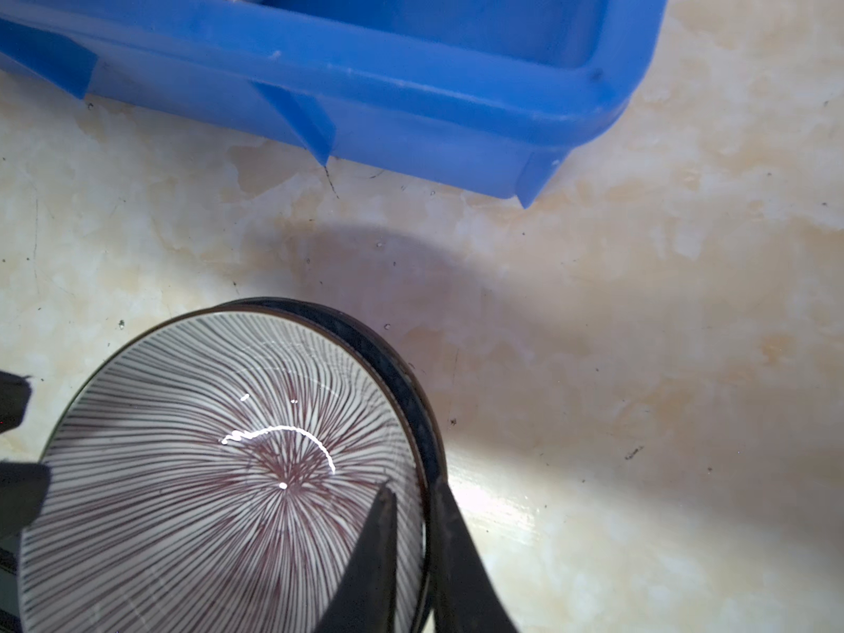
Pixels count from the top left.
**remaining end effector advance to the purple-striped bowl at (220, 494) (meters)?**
0.026 m

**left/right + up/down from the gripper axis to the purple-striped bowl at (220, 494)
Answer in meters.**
Left by 0.069 m, down by 0.032 m

